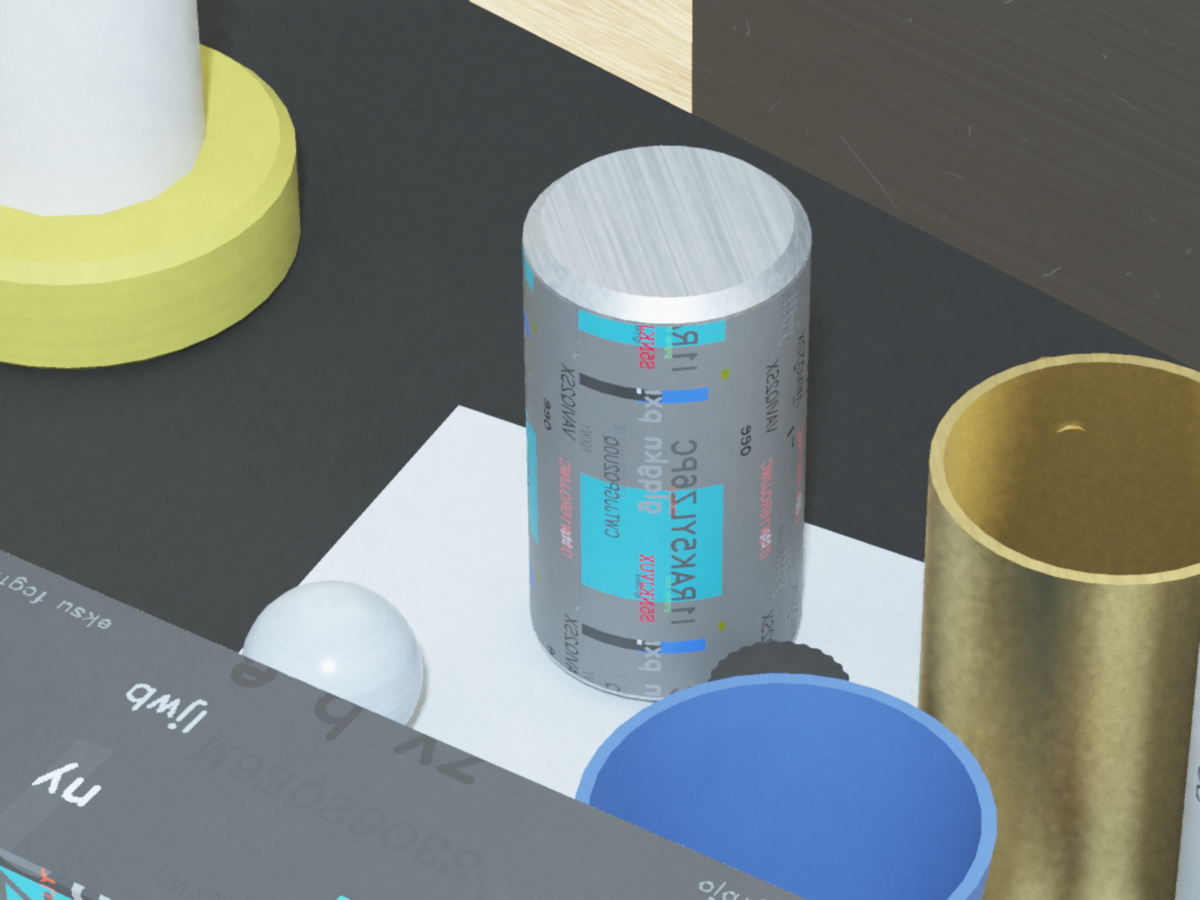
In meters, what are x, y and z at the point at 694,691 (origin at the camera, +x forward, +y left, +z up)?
(1.010, -0.019, -0.050)

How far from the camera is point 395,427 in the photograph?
4.116 feet

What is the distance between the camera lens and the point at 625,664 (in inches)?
45.69

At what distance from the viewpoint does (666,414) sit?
3.642 ft

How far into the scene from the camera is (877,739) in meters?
1.012

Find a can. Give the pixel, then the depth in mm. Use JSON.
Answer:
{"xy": [664, 415], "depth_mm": 1110}

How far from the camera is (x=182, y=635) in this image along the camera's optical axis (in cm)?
76.0

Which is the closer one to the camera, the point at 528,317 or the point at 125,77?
the point at 528,317

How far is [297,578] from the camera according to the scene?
1.209 metres

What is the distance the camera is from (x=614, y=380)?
110.7 centimetres

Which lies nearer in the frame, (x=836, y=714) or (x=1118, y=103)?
(x=836, y=714)

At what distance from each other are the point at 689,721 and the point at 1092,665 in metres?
0.094

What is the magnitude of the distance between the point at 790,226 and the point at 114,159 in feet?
0.732

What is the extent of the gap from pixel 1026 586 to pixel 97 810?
0.351 meters

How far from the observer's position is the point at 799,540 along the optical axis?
116.5 cm

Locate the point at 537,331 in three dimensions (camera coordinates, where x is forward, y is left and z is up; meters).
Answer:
(1.119, 0.014, 0.027)

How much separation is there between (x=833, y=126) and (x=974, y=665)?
0.620m
